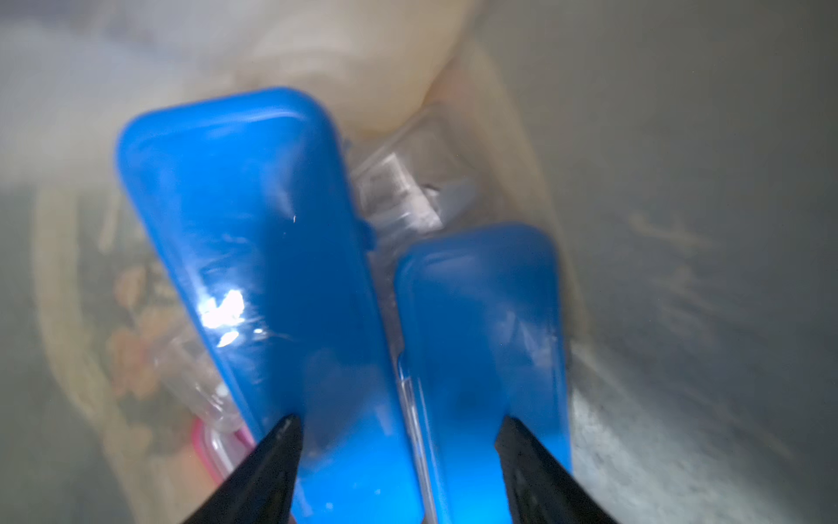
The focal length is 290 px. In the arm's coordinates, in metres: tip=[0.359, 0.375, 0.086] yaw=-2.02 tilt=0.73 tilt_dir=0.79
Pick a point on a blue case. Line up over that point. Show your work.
Blue case: pixel (234, 173)
Where the gripper would land: (412, 424)
Offset right in the picture: about -0.034 m
Offset up in the picture: about 0.075 m
Picture right, in the arm's axes = (cos(yaw), sin(yaw)) = (cos(-2.02), sin(-2.02)) = (-0.434, -0.901)
Picture up, in the arm's axes = (-sin(yaw), cos(yaw)) = (0.901, -0.434)
Move = offset right * picture right + offset up * picture up = -0.034 * (-0.434, -0.901) + 0.075 * (0.901, -0.434) = (0.082, -0.002) m
Goal = tip + move = (0.359, 0.375) + (0.082, -0.002) = (0.441, 0.373) m
Length of the move = sqrt(0.082^2 + (-0.002)^2) = 0.082 m
Lined up before moving (within 0.02 m)? 0.082 >= 0.02, so no
